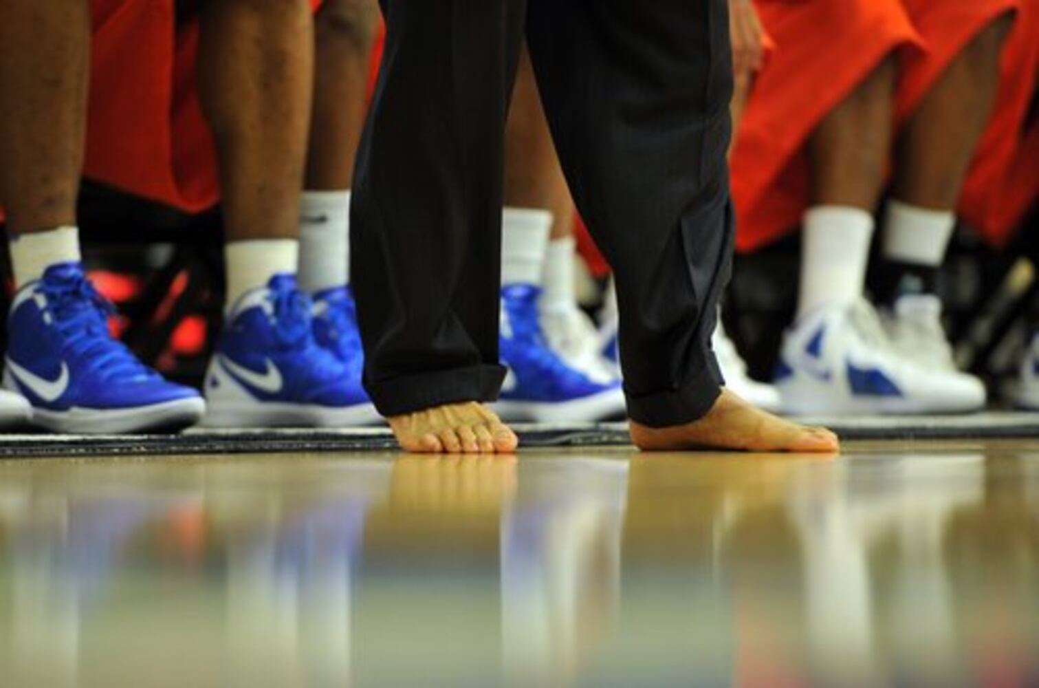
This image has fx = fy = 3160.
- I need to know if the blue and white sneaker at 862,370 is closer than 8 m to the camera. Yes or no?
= Yes
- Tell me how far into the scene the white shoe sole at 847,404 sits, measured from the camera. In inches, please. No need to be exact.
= 180
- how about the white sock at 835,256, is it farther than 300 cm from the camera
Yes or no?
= Yes
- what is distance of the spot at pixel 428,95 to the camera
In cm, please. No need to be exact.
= 327
